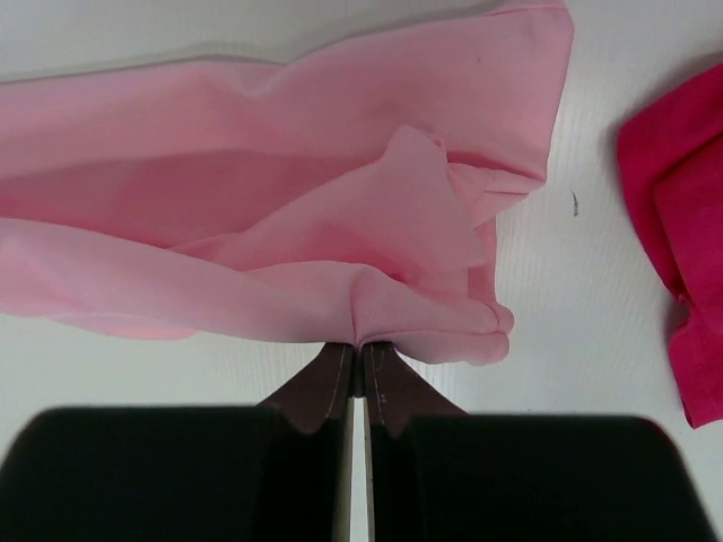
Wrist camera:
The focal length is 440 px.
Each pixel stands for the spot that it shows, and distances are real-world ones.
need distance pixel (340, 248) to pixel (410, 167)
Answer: 0.044 meters
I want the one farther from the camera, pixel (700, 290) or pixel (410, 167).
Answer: pixel (700, 290)
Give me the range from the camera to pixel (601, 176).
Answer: 0.219 meters
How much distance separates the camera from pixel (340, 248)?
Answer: 0.177 meters
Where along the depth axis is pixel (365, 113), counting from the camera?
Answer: 0.205 meters
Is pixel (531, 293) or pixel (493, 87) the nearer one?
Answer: pixel (493, 87)
